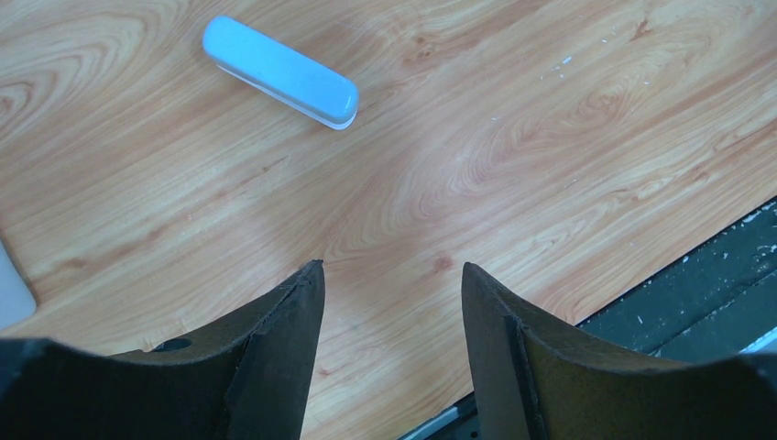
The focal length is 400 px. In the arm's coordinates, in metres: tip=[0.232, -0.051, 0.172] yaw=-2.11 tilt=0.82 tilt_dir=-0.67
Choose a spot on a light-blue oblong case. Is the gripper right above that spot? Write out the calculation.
Light-blue oblong case: pixel (279, 71)
Where the gripper would land: (363, 228)
Offset right in the picture ≈ -0.056 m
Offset up in the picture ≈ 0.103 m
Picture right, in the arm's axes = (cos(yaw), sin(yaw)) = (cos(-2.11), sin(-2.11)) = (-0.513, -0.858)
Picture up, in the arm's axes = (-sin(yaw), cos(yaw)) = (0.858, -0.513)
Move = offset right × picture right + offset up × picture up = -0.056 × (-0.513, -0.858) + 0.103 × (0.858, -0.513) = (0.117, -0.005) m
Goal = tip + move = (0.232, -0.051) + (0.117, -0.005) = (0.349, -0.056) m
Distance to move = √(0.117² + (-0.005)²) = 0.117 m
Lined up (within 0.02 m)? 0.117 ≥ 0.02, so no
